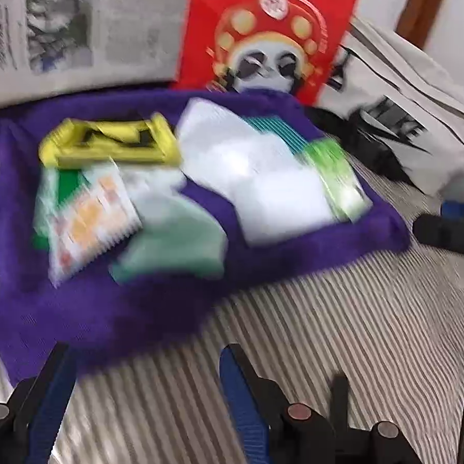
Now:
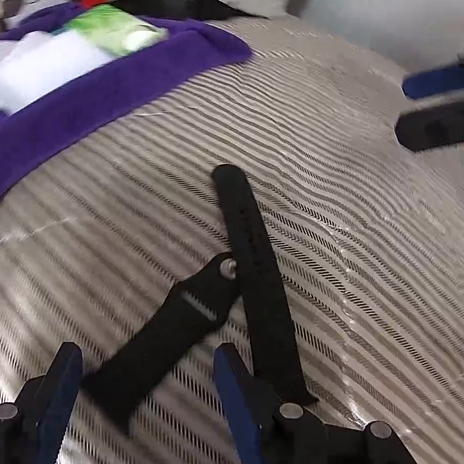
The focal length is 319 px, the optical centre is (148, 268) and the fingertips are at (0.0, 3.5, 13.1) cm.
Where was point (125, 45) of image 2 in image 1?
[340, 202]
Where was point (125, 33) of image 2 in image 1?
[342, 187]
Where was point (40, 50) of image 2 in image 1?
[291, 175]
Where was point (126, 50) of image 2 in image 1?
[341, 211]
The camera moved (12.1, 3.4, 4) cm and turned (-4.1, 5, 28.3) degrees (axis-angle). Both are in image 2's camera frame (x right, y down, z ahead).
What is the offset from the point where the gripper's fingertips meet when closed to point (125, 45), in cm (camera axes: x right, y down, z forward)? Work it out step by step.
Match in image 1: (340, 202)
Lens distortion: too large to triangulate
Depth by eye ≈ 21.7 cm
Right of the camera ≈ -1.9 cm
Down from the camera ≈ -18.6 cm
From the fingertips = (right, down, depth) - fingertips = (-1.9, -18.6, 21.7) - (0.0, 3.5, 13.1) = (-1.9, -22.1, 8.6) cm
Between the fingers? no
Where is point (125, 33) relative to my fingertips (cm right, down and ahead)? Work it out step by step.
Match in image 1: (342, 187)
Lens distortion: too large to triangulate
Depth by eye ≈ 21.7 cm
Right of the camera ≈ -1.9 cm
Down from the camera ≈ -20.1 cm
From the fingertips = (right, down, depth) - fingertips = (-1.9, -20.1, 21.7) - (0.0, 3.5, 13.1) = (-1.9, -23.6, 8.6) cm
Between the fingers? no
